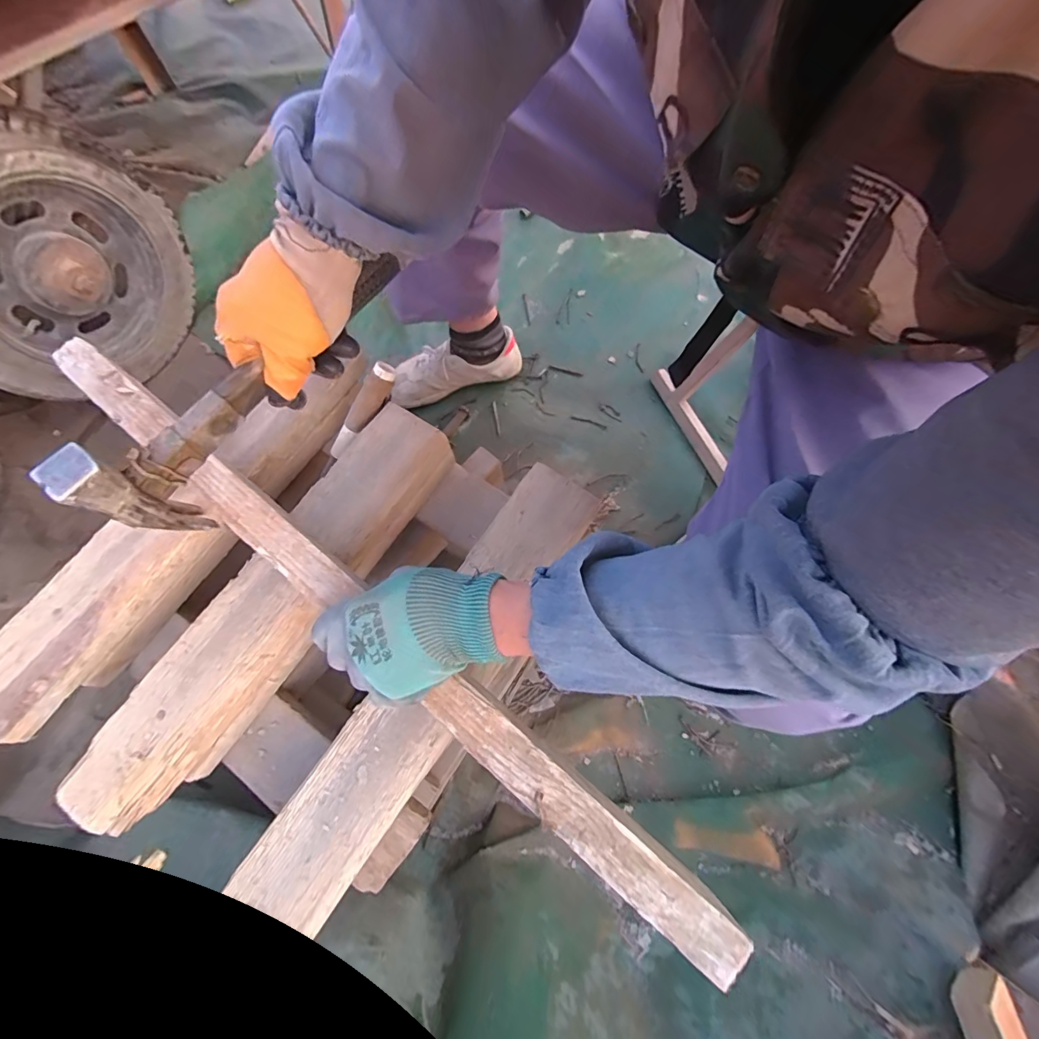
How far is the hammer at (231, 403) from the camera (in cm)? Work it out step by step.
Opposite edges: (38, 485), (400, 264)
True size parallel to the image plane ≈ 33.7 cm
Apparent size = √((400 − 38)² + (485 − 264)²) = 424 px
Focal length ≈ 470 px
Depth = focal length × true size / apparent size = 470 × 33.7 / 424 = 37.4 cm
